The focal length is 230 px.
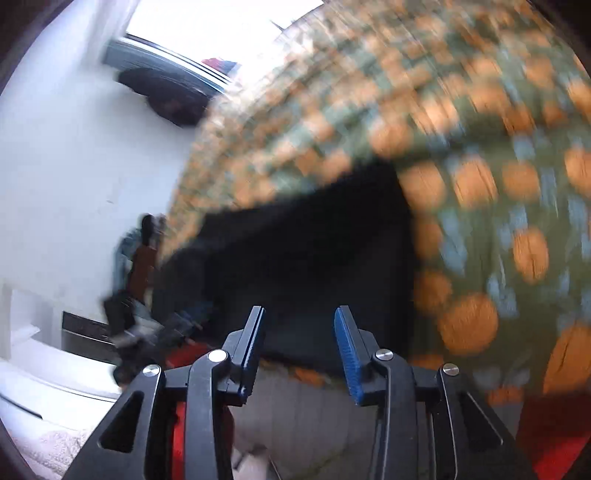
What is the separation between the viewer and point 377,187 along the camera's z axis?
0.160 meters

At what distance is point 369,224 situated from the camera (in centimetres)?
15.8

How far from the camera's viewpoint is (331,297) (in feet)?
0.531

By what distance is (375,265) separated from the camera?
0.475ft

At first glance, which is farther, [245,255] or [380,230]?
[245,255]

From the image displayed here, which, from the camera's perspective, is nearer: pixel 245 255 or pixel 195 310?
pixel 245 255

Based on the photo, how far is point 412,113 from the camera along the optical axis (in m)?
0.153

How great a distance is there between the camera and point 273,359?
18.3cm

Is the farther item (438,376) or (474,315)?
(474,315)

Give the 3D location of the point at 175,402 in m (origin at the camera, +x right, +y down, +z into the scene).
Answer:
(-0.046, 0.056, 0.062)

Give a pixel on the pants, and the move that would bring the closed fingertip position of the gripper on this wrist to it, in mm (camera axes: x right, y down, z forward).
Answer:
(295, 265), offset (-4, -25, 70)

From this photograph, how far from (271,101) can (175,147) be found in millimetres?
2438

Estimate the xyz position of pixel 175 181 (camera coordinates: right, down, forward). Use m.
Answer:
(-1.379, -0.792, 2.175)

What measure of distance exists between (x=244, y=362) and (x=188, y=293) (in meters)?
0.337

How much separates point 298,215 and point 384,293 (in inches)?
4.57

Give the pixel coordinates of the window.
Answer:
(206, 31)

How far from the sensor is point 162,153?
2074 millimetres

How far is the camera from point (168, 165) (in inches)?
83.88

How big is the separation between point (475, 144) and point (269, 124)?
38.3 cm
